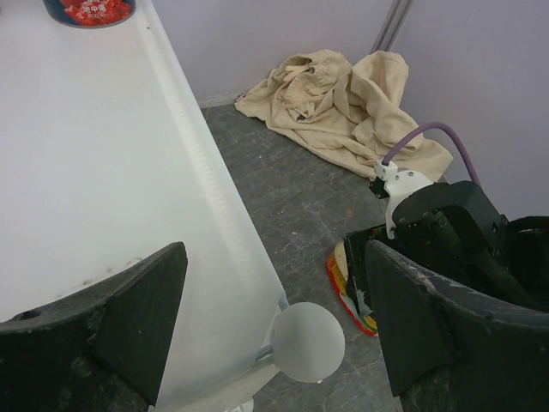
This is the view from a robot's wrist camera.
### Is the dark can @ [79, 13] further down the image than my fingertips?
No.

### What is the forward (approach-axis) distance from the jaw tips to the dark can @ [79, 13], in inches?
Around 8.2 inches.

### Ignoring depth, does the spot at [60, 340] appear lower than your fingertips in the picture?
Yes.

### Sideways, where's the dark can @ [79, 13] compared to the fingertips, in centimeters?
Left by 15.6 centimeters.

